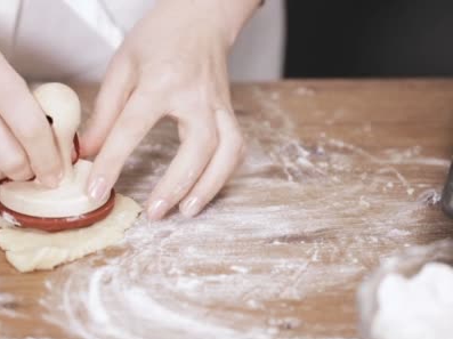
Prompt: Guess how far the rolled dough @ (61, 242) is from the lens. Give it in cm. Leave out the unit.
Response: 74.4

